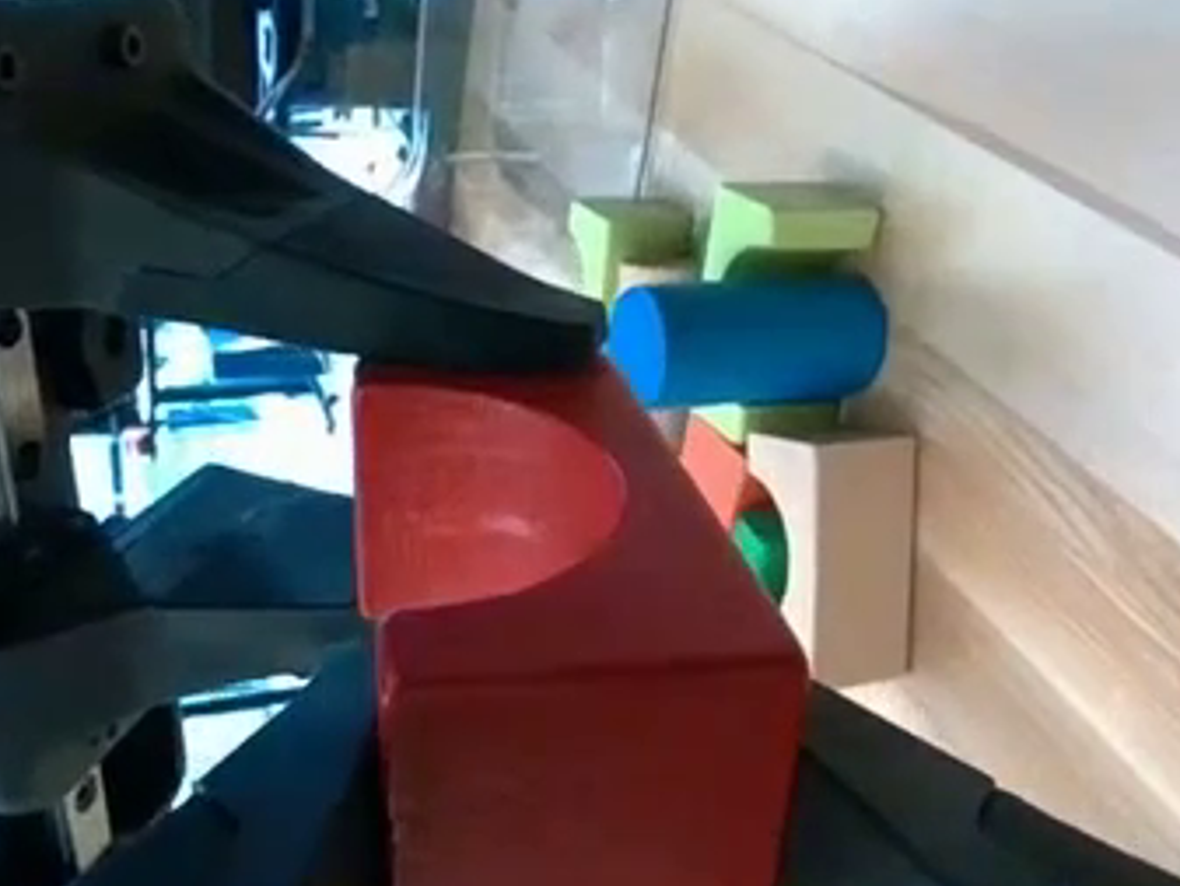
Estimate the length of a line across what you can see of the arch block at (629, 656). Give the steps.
Actual size ≈ 2.9 cm
Endpoints: (380, 681), (795, 641)
Size in the image = √((795 − 380)² + (681 − 641)²) = 417 px
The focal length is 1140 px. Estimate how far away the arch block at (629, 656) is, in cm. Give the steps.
Distance from the camera = focal length × actual size ÷ size in the image = 1140 × 2.9 ÷ 417 = 7.9 cm
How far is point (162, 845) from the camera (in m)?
0.066
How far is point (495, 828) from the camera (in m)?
0.080
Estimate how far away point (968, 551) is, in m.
0.256
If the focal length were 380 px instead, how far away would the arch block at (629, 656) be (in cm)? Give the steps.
Distance from the camera = focal length × actual size ÷ size in the image = 380 × 2.9 ÷ 417 = 2.6 cm
